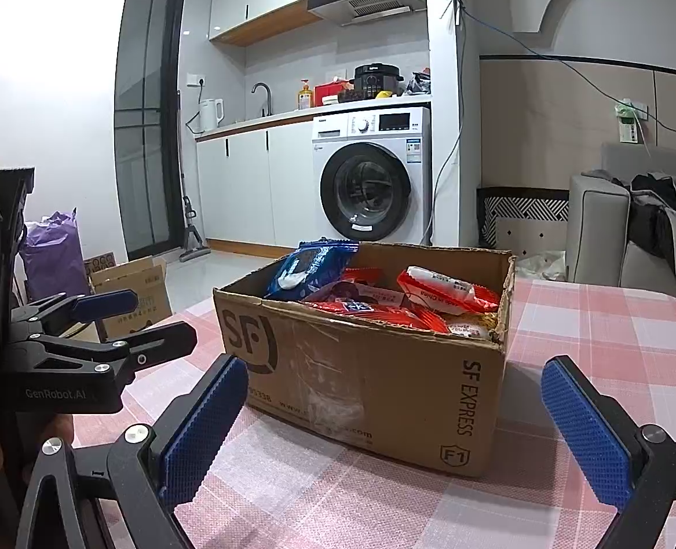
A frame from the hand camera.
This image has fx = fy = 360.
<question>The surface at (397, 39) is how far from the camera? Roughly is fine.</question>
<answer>206cm</answer>
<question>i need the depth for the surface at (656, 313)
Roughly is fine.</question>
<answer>37cm</answer>
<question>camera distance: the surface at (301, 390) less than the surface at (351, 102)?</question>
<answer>Yes</answer>
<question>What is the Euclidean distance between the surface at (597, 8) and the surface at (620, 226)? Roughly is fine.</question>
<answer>168cm</answer>
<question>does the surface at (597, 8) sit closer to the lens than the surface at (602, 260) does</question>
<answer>No</answer>
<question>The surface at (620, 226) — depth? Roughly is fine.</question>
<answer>108cm</answer>
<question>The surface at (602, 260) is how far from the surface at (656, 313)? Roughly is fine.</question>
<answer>102cm</answer>
